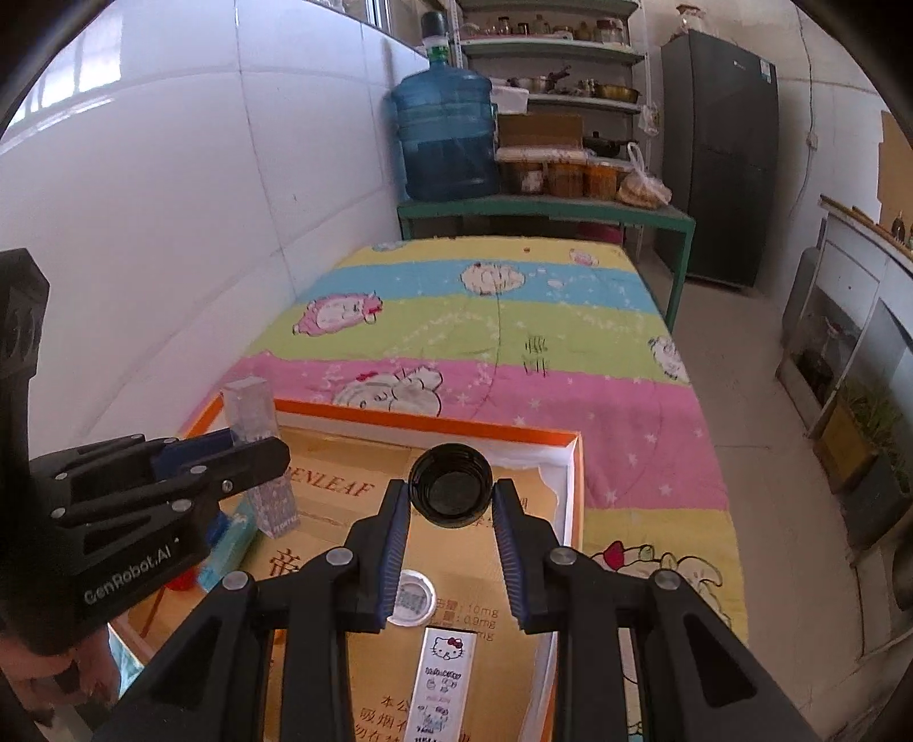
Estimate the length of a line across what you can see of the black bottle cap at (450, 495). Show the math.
Actual span ≈ 3.1 cm
Endpoints: (450, 443), (450, 527)
Span in pixels = 527 - 443 = 84 px
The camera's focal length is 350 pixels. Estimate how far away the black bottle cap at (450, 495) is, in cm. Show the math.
Distance from the camera = focal length * actual span / span in pixels = 350 * 3.1 / 84 = 12.9 cm
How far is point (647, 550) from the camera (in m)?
0.175
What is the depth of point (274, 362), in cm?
35.6
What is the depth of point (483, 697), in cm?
12.5
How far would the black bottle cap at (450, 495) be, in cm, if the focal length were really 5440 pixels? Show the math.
Distance from the camera = focal length * actual span / span in pixels = 5440 * 3.1 / 84 = 200.8 cm
